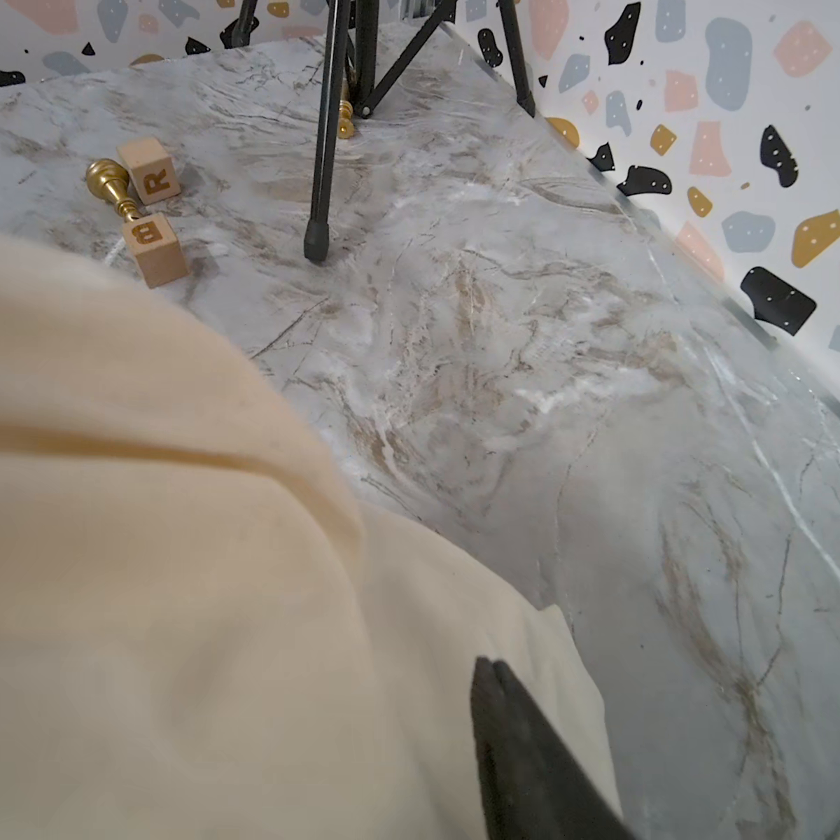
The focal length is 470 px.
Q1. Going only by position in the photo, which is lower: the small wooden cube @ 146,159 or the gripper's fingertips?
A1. The gripper's fingertips

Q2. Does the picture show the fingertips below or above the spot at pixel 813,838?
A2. Above

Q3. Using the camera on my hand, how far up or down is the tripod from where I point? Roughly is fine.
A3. Up: 0.14 m

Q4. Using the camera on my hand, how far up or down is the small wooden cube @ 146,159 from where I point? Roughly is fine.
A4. Up: 0.09 m

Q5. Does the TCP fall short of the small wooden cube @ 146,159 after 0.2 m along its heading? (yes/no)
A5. Yes

